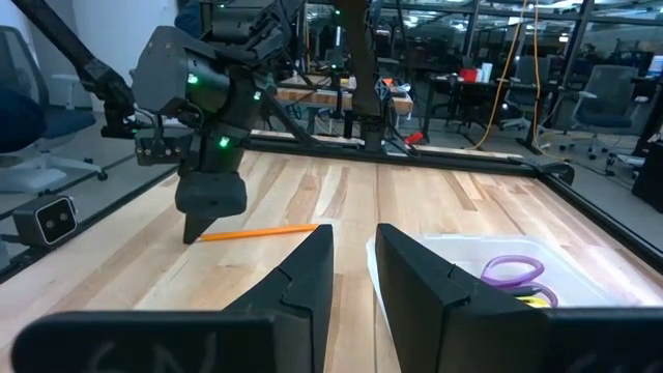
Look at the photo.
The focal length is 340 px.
Prompt: Checking: how far is the orange-yellow pencil seen at (261,233) from my camera right now?
(1) 2.170 m
(2) 0.441 m
(3) 1.276 m
(4) 0.750 m
Response: 2

Prompt: Need the farther of the spot at pixel (535,137) and the spot at pixel (429,233) from the camera.
(1) the spot at pixel (535,137)
(2) the spot at pixel (429,233)
Response: 1

Prompt: Give me the depth of the spot at pixel (600,190).
(1) 2.944 m
(2) 5.368 m
Response: 1

Prompt: Is the spot at pixel (371,33) further away from the camera than the spot at pixel (123,321)?
(1) No
(2) Yes
Response: 2

Prompt: which of the spot at pixel (577,111) and the spot at pixel (233,284) does the camera see from farther away
(1) the spot at pixel (233,284)
(2) the spot at pixel (577,111)
Response: 2

Prompt: Any idea how far the orange-yellow pencil seen at (261,233) is from the spot at pixel (123,321)?
(1) 1.524 m
(2) 2.919 m
(3) 0.415 m
(4) 0.796 m
Response: 3

